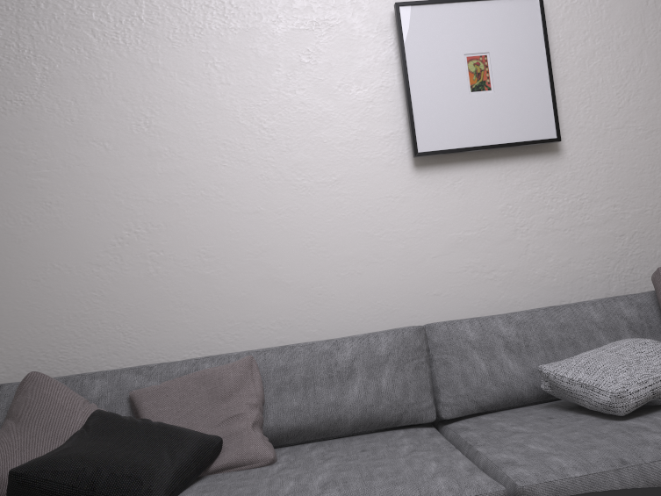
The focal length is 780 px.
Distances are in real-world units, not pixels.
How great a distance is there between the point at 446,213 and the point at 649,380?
1.07 metres

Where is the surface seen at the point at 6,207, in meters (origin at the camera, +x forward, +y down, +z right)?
(2.81, -0.14, -1.11)

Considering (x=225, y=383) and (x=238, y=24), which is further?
(x=238, y=24)

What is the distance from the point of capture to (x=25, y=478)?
6.46ft

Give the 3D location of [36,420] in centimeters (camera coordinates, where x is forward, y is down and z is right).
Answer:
(231, 49, -83)

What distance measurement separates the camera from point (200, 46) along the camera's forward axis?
9.45 feet

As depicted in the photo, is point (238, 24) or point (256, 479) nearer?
point (256, 479)

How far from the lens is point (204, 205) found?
286 cm

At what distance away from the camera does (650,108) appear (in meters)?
3.01

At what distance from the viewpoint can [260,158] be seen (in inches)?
113

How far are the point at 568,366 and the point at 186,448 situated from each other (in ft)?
3.77

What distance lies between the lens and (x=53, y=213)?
2821mm

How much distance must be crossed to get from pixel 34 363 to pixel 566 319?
185cm

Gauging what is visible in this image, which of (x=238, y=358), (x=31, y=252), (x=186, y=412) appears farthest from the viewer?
(x=31, y=252)

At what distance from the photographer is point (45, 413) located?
7.61 ft

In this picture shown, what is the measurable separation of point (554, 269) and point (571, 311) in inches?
13.1

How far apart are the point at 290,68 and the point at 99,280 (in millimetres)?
1020

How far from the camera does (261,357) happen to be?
2542mm

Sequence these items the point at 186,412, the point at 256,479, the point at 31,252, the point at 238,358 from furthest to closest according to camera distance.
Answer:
the point at 31,252 → the point at 238,358 → the point at 186,412 → the point at 256,479

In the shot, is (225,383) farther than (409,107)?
No

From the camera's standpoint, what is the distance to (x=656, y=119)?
3.01 m

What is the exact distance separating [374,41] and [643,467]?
6.00 ft

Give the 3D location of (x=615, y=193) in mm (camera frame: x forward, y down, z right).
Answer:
(2983, -216, 1125)
